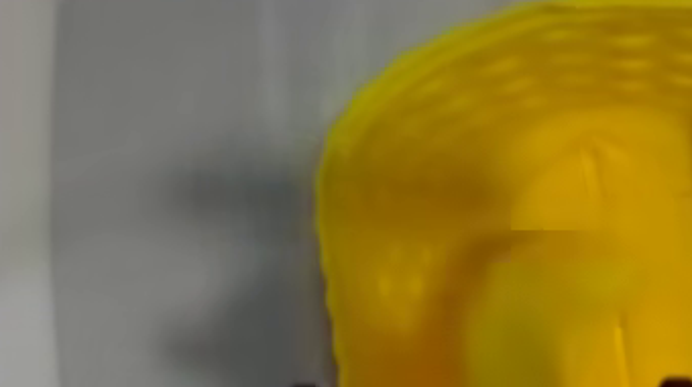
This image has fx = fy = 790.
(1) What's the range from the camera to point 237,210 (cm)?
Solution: 42.4 cm, roughly.
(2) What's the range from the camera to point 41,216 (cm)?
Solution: 48.0 cm, roughly.
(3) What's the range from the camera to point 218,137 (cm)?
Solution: 43.5 cm, roughly.
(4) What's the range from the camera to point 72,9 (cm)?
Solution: 49.5 cm, roughly.
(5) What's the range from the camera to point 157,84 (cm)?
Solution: 45.7 cm, roughly.
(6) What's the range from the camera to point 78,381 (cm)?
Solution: 45.4 cm, roughly.
